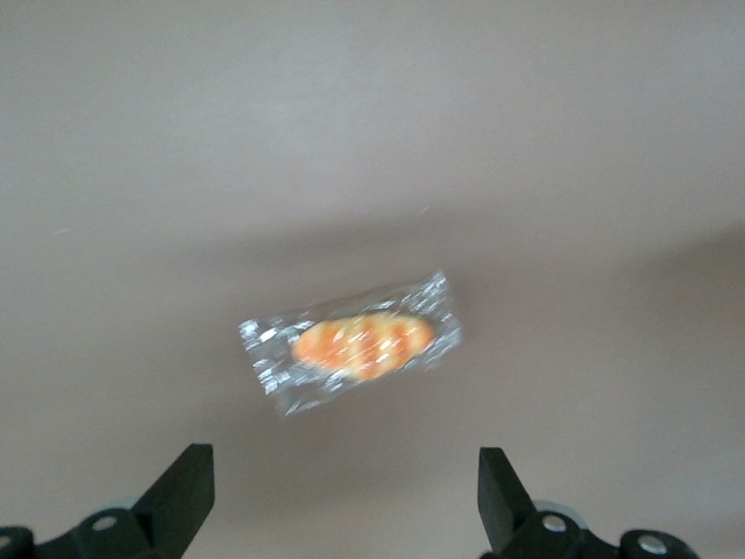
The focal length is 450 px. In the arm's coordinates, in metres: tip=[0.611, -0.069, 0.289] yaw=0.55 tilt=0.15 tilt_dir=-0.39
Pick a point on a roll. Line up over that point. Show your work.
Roll: at (355, 344)
Spot straight below the gripper: (334, 253)
Offset right in the picture ≈ 0.018 m
Offset up in the picture ≈ -0.087 m
Picture right, in the arm's axes = (cos(yaw), sin(yaw)) = (cos(0.55), sin(0.55)) = (0.853, 0.523)
Picture up, in the arm's axes = (-sin(yaw), cos(yaw)) = (-0.523, 0.853)
Move = offset right * picture right + offset up * picture up = 0.018 * (0.853, 0.523) + (-0.087) * (-0.523, 0.853) = (0.061, -0.065) m
Goal = tip + move = (0.611, -0.069) + (0.061, -0.065) = (0.672, -0.134) m
Distance to move = sqrt(0.061^2 + (-0.065)^2) = 0.089 m
Lined up before moving (within 0.02 m)? 0.089 >= 0.02, so no
